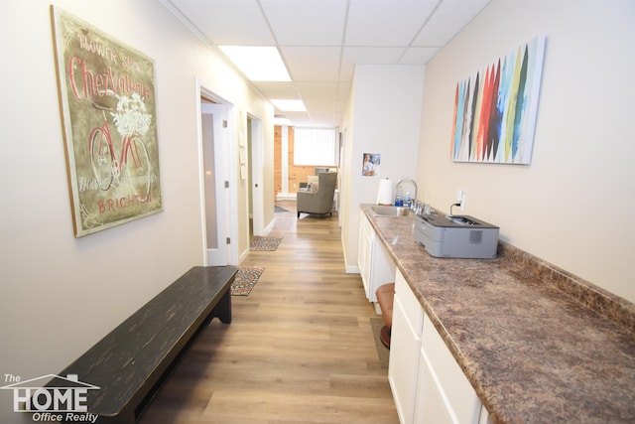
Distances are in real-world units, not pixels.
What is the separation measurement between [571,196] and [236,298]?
2.73 meters

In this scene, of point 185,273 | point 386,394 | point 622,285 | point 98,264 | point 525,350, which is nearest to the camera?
point 525,350

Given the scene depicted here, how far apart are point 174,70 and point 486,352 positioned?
8.24 ft

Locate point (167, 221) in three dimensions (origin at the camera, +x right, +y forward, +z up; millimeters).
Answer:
(-1121, 2094, -74)

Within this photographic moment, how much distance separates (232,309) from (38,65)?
7.24ft

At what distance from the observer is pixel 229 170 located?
348 centimetres

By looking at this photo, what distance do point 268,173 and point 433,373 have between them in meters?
4.82

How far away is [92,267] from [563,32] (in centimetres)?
246

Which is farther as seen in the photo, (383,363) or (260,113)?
(260,113)

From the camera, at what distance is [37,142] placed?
1.11 meters

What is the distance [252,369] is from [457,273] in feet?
4.84

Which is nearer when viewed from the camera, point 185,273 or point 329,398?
point 329,398

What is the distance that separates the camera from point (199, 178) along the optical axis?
8.58 ft

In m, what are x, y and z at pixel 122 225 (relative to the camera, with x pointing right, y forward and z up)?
(-1.12, 1.61, -0.08)

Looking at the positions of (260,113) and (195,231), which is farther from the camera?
(260,113)

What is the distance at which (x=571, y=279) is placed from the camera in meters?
1.16

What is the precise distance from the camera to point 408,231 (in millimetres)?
2109

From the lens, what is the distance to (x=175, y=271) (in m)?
2.24

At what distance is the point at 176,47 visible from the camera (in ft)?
6.95

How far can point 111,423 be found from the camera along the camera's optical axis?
1073mm

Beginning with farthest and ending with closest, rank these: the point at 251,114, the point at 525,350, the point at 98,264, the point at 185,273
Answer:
the point at 251,114 → the point at 185,273 → the point at 98,264 → the point at 525,350

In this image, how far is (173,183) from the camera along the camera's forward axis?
85.0 inches

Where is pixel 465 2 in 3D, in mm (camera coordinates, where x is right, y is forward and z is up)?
(952, 1802, 1343)
